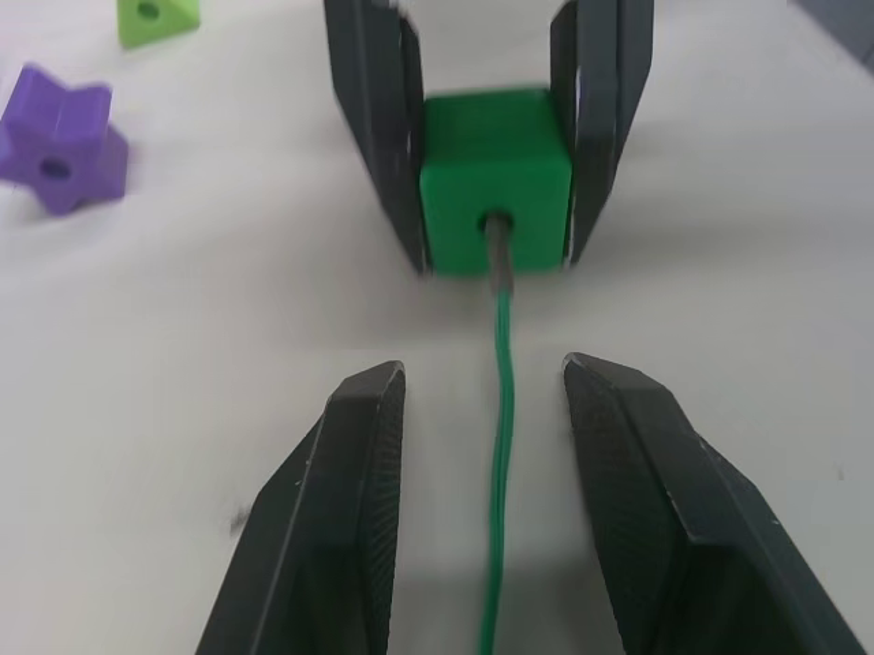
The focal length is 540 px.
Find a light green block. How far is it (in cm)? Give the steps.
Pixel: (146, 21)
Opposite edges: (118, 23), (198, 23)
Size in the image = 198 - 118 = 80 px
True size ≈ 3.0 cm
Depth = focal length · true size / size in the image = 540 · 3.0 / 80 = 20.2 cm
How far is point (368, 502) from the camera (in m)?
0.064
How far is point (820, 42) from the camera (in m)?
0.155
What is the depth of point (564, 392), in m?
0.102
